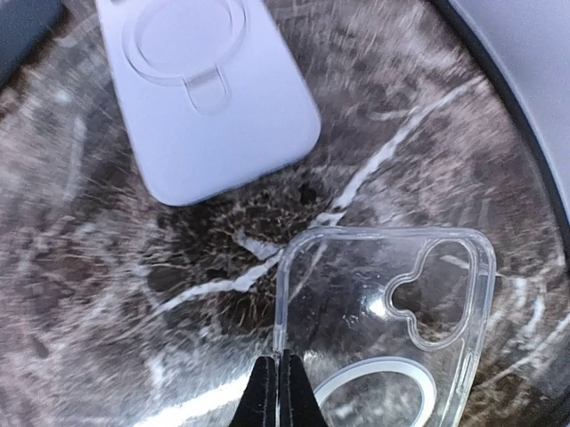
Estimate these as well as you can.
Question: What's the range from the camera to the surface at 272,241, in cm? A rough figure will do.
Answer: Approximately 13cm.

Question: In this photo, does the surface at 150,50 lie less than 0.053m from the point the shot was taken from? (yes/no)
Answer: No.

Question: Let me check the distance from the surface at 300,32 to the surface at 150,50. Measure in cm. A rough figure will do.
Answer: Approximately 7cm.

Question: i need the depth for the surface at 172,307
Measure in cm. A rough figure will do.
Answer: Approximately 13cm.

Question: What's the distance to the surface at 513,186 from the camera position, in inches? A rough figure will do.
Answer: Approximately 5in.

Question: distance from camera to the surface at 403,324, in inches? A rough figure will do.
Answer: Approximately 5in.

